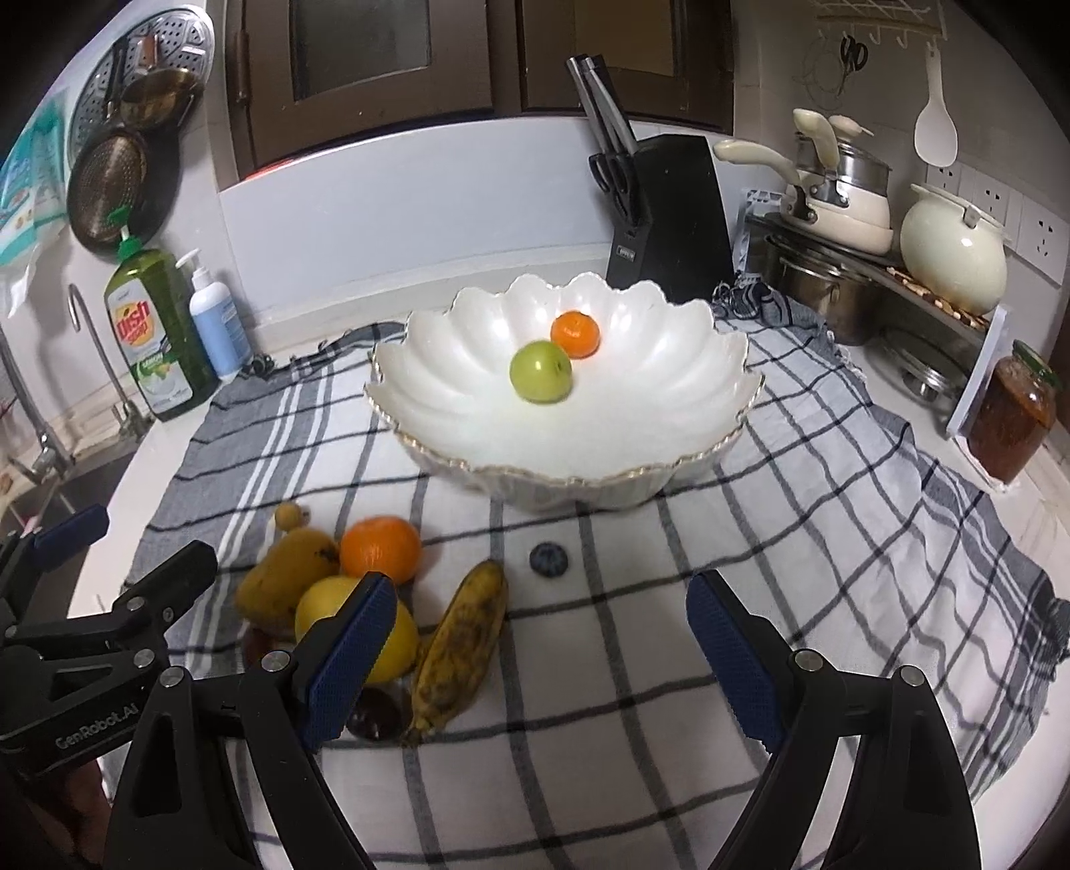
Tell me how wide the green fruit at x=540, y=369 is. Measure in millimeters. About 48 millimeters across.
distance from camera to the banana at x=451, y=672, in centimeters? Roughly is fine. 16 centimeters.
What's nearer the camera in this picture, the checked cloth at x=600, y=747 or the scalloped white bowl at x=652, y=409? The checked cloth, I think.
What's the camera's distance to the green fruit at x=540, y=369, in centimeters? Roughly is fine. About 31 centimeters.
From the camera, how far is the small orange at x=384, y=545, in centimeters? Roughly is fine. The camera is 20 centimeters from the small orange at x=384, y=545.
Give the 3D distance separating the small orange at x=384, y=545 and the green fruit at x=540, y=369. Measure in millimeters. Looks like 173 millimeters.
